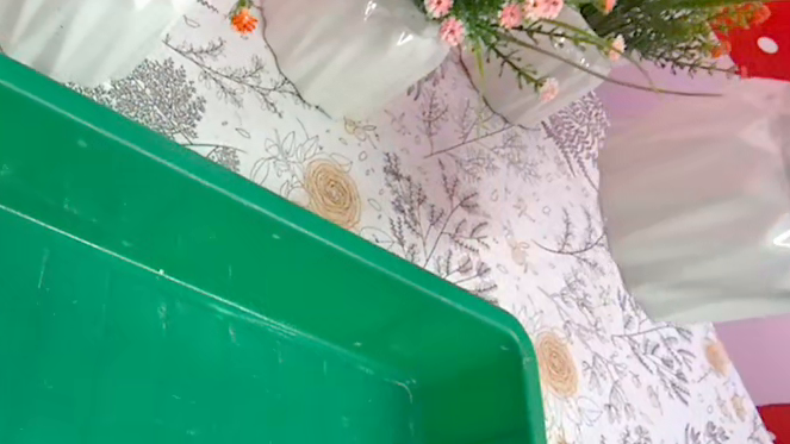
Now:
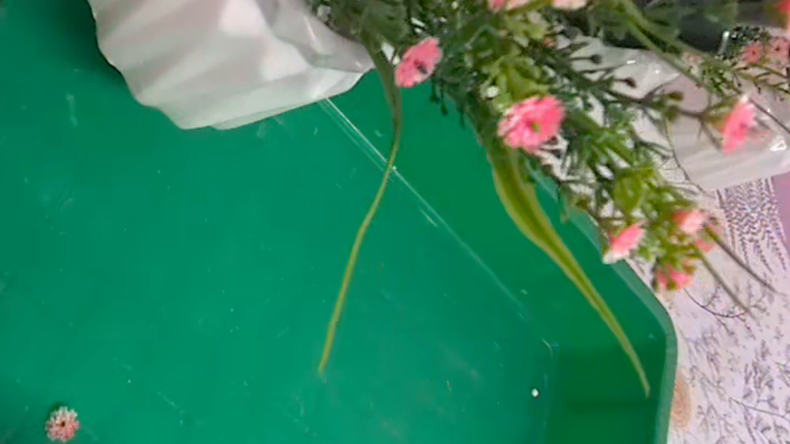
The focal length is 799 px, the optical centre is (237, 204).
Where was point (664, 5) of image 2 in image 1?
moved
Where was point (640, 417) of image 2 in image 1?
out of view
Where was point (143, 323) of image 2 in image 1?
out of view
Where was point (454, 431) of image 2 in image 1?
out of view
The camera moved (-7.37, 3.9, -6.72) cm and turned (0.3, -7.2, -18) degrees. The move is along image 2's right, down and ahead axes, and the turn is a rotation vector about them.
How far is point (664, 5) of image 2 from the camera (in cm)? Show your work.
In image 1: it moved, so can't triangulate
Depth by eye ≈ 17.8 cm
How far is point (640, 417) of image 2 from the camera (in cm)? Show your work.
In image 1: out of view, so can't triangulate
Depth by eye ≈ 38.6 cm
